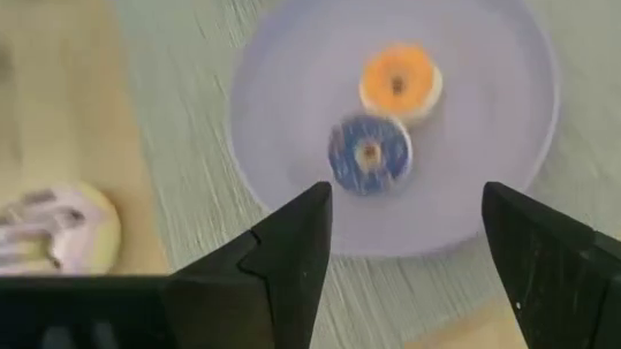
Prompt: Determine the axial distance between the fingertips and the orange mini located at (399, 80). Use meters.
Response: 0.128

